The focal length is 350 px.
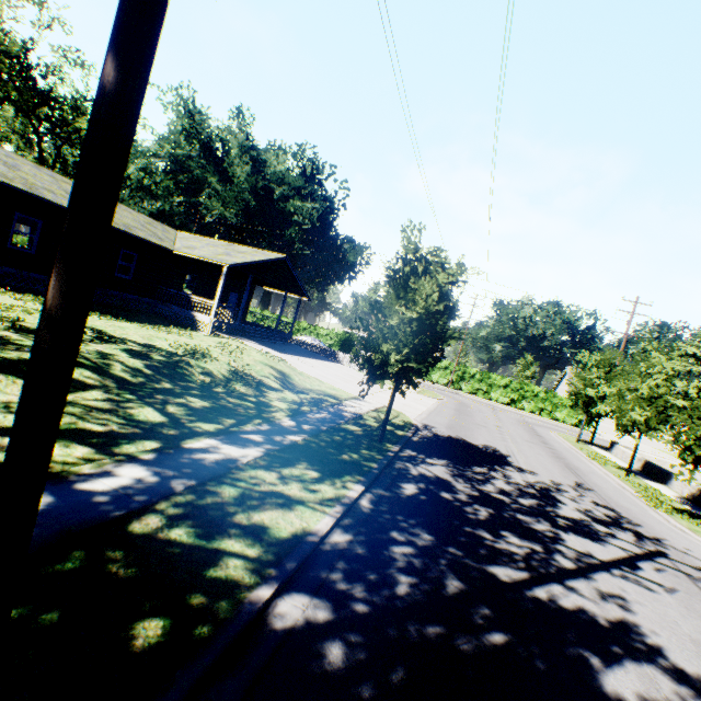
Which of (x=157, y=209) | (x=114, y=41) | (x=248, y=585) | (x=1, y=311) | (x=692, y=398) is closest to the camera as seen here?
(x=114, y=41)

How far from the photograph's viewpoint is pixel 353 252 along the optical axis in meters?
72.5

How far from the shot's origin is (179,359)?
1209 cm

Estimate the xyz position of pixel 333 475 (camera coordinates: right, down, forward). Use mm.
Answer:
(-355, 2622, 7328)

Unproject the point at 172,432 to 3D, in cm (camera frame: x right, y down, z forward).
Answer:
(-376, 173, 741)

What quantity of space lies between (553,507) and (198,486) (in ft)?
30.6

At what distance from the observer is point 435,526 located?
21.8ft

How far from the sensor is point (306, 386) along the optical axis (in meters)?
17.1

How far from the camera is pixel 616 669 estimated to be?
428cm

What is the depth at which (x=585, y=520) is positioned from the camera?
9352 millimetres

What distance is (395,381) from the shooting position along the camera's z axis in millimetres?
10812

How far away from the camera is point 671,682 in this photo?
433cm

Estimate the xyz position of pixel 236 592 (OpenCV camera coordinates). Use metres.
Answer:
(-1.20, 2.53, 3.68)

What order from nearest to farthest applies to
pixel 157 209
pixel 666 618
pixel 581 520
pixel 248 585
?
pixel 248 585 → pixel 666 618 → pixel 581 520 → pixel 157 209

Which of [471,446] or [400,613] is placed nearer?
[400,613]

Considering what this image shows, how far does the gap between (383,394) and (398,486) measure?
1400 centimetres

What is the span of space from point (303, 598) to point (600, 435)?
1868 inches

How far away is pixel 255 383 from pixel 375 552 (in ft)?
30.9

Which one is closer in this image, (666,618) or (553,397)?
(666,618)

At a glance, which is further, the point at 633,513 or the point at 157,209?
the point at 157,209

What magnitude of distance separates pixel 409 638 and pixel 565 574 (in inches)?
159

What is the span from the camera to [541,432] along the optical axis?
26.9 m

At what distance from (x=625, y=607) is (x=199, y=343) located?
1571 cm
